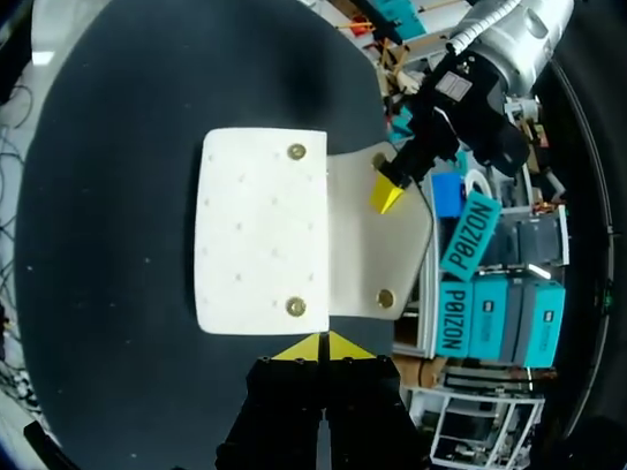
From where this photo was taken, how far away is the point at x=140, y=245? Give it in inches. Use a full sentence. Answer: Looking through the camera, the point at x=140, y=245 is about 7.8 inches away.
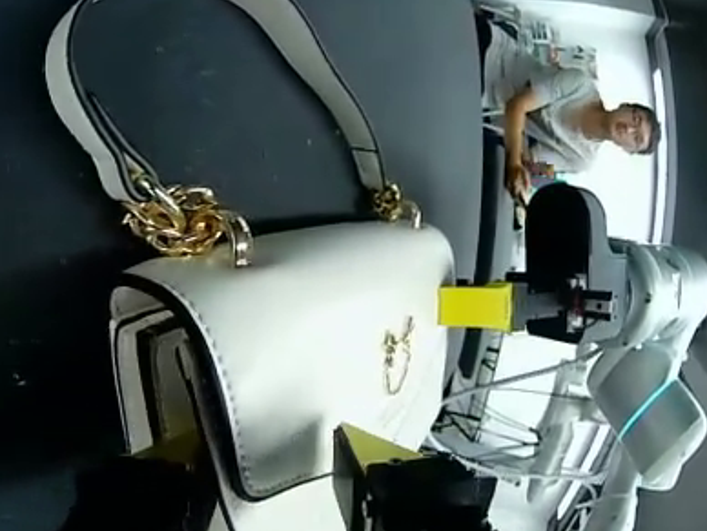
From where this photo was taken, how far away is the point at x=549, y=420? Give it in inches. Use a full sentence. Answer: Looking through the camera, the point at x=549, y=420 is about 61.4 inches away.
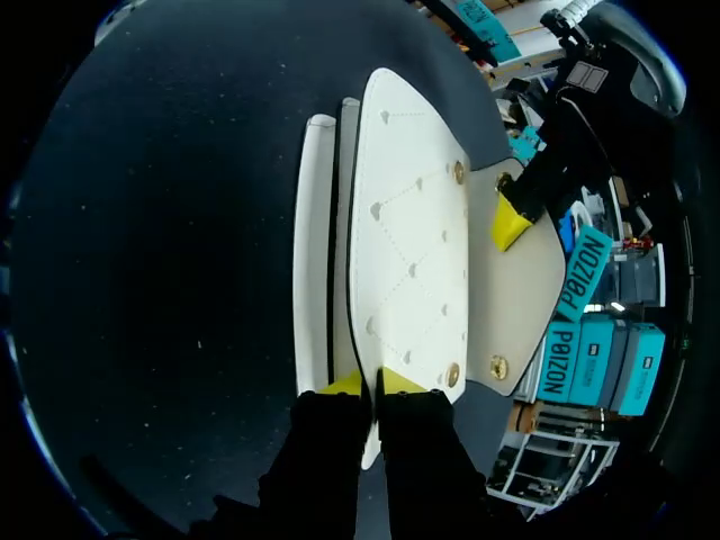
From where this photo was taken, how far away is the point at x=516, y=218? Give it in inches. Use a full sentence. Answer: Looking through the camera, the point at x=516, y=218 is about 5.3 inches away.
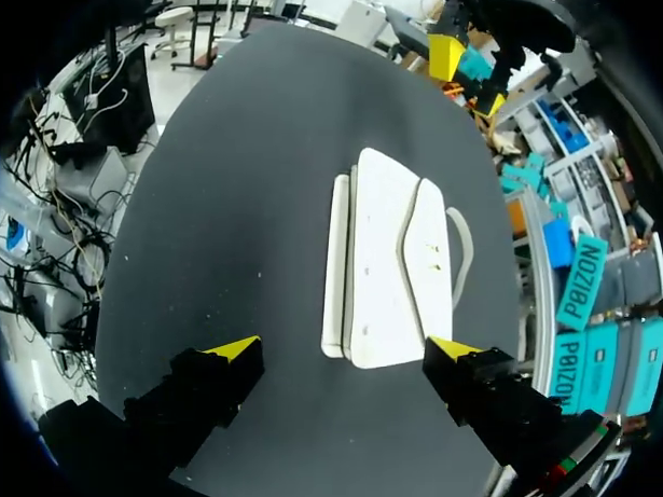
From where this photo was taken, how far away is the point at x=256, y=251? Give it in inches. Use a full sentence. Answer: Looking through the camera, the point at x=256, y=251 is about 8.1 inches away.
